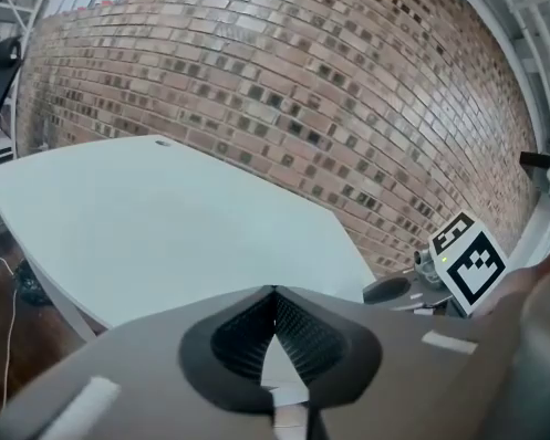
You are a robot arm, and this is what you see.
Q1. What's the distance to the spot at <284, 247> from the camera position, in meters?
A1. 0.322 meters.

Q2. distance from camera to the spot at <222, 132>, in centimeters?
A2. Approximately 55.3 centimeters.

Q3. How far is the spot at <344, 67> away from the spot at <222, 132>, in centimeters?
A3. Looks like 51.7 centimeters.

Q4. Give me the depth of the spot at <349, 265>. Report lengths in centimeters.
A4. The camera is 37.2 centimeters from the spot at <349, 265>.

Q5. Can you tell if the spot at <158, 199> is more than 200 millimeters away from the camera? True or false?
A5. true

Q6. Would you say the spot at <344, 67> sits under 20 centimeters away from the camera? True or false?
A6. false

